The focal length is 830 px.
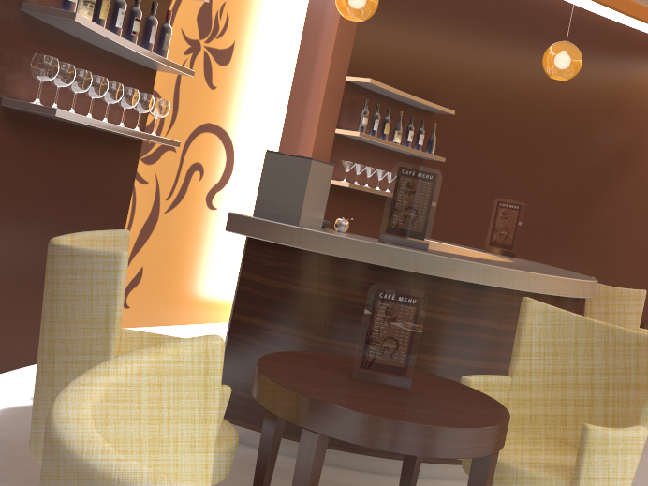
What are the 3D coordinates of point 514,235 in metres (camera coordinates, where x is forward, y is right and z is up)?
(6.03, 1.40, 0.05)

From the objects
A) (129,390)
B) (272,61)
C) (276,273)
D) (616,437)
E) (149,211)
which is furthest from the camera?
(272,61)

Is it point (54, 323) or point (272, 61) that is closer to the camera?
point (54, 323)

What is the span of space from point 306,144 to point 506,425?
18.1ft

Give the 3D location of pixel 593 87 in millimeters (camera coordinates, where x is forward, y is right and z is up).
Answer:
(8901, 2951, 1703)

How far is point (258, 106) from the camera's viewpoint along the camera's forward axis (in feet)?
23.5

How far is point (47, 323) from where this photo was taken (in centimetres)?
244

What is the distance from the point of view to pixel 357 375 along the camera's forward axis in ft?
9.35

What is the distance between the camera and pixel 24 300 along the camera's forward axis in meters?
4.25

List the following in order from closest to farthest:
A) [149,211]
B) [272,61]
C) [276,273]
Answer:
[276,273]
[149,211]
[272,61]

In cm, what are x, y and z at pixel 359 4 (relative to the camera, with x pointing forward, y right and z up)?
(551, 24, 160)

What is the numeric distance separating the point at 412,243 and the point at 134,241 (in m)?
2.76

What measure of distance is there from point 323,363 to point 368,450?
1.18 meters

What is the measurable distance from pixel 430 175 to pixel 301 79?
13.3 feet

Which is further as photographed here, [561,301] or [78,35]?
[561,301]

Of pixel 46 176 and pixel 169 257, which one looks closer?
pixel 46 176

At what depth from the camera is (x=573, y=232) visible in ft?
29.7

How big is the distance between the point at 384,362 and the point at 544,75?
6.46 m

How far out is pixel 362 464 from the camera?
13.3ft

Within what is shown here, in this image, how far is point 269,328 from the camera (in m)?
4.06

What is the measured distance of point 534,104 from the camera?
856 cm

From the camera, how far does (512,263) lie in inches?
190

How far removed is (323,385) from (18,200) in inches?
80.9
